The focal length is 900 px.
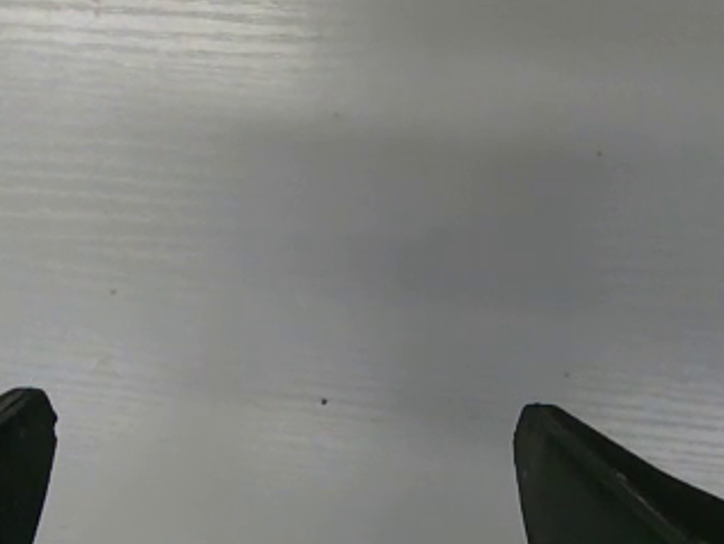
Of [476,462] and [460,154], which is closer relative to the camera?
[460,154]

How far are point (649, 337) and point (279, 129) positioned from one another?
0.133 meters

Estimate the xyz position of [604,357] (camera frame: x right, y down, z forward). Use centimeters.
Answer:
(7.7, 2.8, 29.0)

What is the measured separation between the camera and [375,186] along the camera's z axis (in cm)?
27.6

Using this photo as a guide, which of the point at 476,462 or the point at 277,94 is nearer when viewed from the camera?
the point at 277,94

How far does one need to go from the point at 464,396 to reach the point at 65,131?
0.151m

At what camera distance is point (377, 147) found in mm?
273

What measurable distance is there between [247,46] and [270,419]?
0.118m

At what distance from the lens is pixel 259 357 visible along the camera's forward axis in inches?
11.39

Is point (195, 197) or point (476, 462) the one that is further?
point (476, 462)

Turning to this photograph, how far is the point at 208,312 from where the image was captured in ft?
0.935

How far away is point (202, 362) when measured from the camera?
28.9 centimetres

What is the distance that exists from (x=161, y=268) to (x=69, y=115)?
5.4cm

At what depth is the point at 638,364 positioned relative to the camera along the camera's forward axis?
291 millimetres

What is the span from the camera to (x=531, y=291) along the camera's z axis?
0.933 feet

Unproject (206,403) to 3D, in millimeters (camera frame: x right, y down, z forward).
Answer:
(-51, 43, 293)

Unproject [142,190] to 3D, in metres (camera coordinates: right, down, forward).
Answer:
(-0.068, -0.025, 0.275)

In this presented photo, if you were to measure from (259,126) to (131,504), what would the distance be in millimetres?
136

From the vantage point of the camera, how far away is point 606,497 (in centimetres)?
10.2

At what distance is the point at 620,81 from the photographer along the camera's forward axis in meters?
0.268
